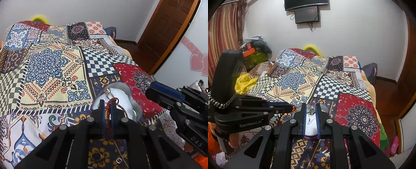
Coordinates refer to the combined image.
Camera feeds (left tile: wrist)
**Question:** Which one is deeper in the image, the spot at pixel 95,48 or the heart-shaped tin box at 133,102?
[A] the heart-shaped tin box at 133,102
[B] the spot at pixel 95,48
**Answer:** [B]

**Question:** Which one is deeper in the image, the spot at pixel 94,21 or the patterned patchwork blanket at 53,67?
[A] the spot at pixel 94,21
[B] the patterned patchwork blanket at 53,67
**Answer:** [A]

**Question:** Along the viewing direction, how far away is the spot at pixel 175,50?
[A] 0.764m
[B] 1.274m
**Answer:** [A]

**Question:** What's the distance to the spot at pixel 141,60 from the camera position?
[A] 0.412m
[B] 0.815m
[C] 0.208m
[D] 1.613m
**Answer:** [D]

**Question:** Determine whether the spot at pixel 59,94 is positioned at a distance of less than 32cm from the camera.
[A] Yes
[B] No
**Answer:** [A]

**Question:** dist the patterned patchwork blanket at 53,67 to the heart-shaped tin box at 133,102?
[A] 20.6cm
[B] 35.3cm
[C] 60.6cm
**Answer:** [A]

